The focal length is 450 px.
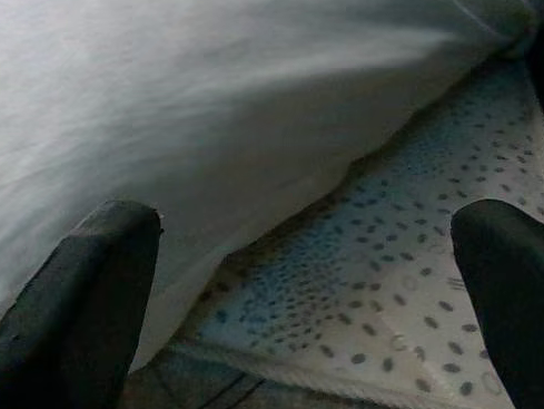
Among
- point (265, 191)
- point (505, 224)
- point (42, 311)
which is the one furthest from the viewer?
point (265, 191)

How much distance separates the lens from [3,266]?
0.151m

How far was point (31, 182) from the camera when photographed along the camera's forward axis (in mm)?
152

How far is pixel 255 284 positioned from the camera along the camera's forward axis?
25.8cm

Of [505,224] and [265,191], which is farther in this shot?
[265,191]

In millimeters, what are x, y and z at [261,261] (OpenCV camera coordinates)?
(-6, 33, 268)

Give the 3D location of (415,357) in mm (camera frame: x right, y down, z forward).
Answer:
(71, 75, 225)

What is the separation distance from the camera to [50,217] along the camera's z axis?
15.1 cm

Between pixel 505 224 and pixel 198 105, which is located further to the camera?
pixel 198 105

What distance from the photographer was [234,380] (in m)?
0.233

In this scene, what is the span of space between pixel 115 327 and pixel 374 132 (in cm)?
20.3

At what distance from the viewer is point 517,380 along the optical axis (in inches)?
3.12

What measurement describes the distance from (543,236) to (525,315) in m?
0.014

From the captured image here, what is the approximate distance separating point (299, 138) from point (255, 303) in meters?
0.099

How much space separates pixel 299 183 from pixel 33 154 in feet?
0.400

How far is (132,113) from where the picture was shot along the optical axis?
16.0 cm

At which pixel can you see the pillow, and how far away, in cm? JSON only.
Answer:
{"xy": [197, 69], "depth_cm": 17.7}

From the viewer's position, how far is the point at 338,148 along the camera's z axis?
233 mm
